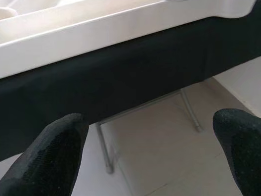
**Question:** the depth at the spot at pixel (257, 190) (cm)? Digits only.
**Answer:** 6.7

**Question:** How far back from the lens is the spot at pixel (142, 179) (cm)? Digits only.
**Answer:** 85.7

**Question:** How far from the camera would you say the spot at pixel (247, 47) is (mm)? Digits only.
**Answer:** 282

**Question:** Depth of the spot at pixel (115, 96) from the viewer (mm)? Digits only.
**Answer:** 253

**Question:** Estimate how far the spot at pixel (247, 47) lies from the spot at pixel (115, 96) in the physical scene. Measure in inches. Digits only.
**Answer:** 7.9

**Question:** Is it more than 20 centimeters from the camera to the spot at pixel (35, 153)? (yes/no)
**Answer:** No

